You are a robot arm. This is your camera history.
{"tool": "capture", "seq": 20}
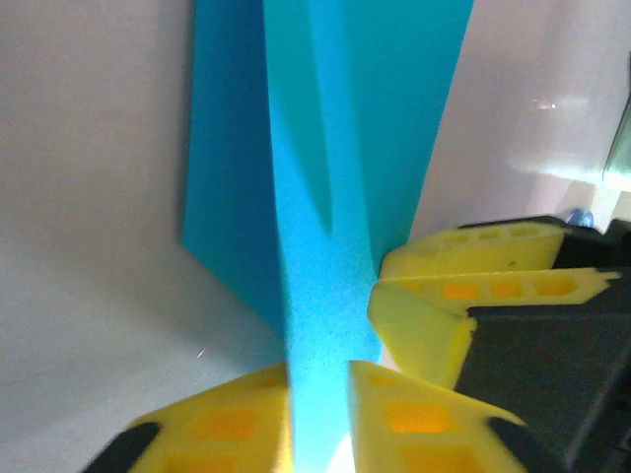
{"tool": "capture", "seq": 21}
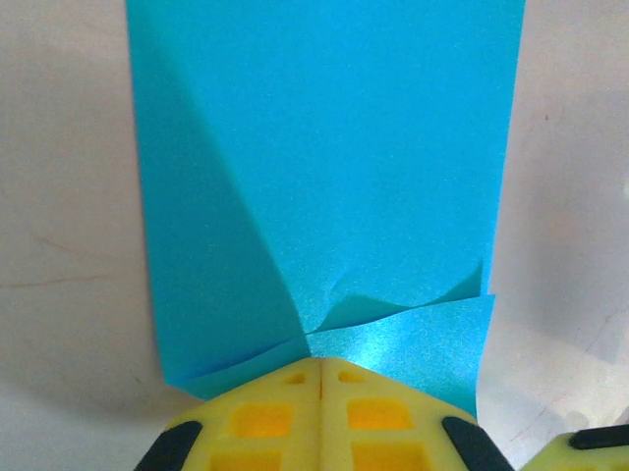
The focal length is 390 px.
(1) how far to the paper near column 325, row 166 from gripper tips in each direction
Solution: right by 0.0 inches / up by 1.9 inches / forward by 0.5 inches
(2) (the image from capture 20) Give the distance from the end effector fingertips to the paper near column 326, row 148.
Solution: 2.4 inches
